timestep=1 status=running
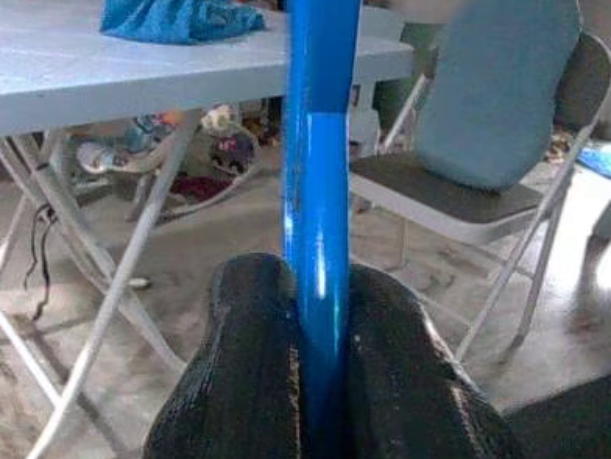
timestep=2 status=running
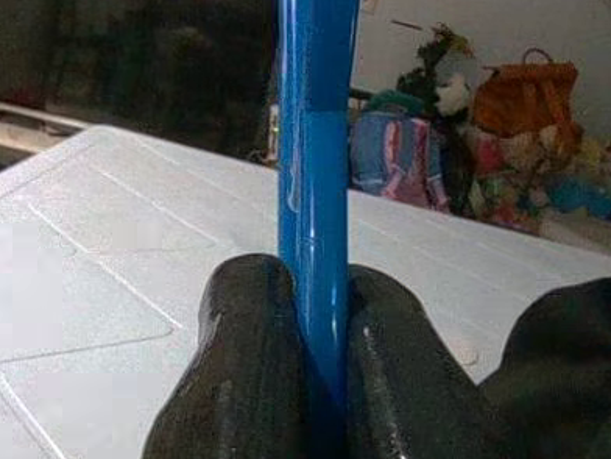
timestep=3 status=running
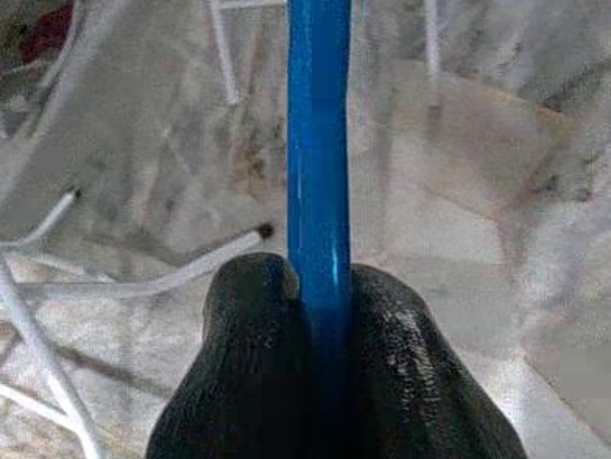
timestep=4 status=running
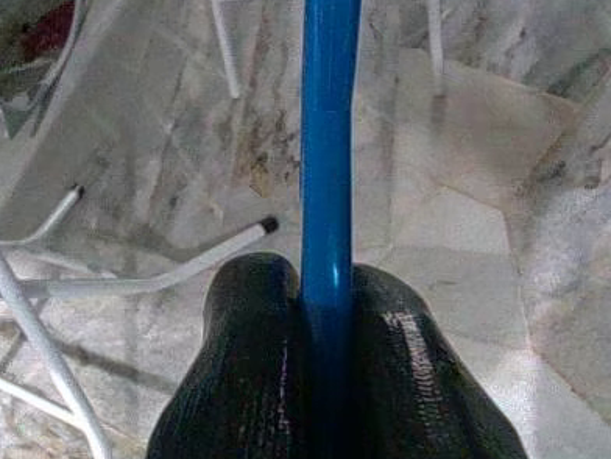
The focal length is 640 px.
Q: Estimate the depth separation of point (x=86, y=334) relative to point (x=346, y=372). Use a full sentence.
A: The difference in camera distance, point (x=86, y=334) minus point (x=346, y=372), is 100.9 centimetres.
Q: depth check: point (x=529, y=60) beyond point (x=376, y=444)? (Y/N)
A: Y.
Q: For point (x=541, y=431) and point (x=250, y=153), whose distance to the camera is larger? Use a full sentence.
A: From the camera's viewpoint, the farther of point (x=541, y=431) and point (x=250, y=153) is point (x=250, y=153).
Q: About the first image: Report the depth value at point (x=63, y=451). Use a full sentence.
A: Looking through the camera, point (x=63, y=451) is about 106.0 centimetres away.
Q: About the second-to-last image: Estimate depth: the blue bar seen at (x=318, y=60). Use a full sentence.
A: Relative to the camera, the blue bar seen at (x=318, y=60) sits at a depth of 8.0 centimetres.
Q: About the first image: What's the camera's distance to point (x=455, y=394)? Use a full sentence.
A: Point (x=455, y=394) sits 6.5 centimetres from the camera.
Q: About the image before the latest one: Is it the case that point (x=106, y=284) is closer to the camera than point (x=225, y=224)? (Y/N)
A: Y.
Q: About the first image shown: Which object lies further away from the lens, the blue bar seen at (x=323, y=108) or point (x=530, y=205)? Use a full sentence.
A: Of the blue bar seen at (x=323, y=108) and point (x=530, y=205), the more remote from the camera is point (x=530, y=205).
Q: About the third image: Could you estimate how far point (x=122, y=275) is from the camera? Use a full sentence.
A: Point (x=122, y=275) has a depth from the camera of 112.1 centimetres.
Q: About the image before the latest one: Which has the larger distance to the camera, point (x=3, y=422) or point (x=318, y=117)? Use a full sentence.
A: When point (x=3, y=422) and point (x=318, y=117) are compared by camera distance, the farther is point (x=3, y=422).
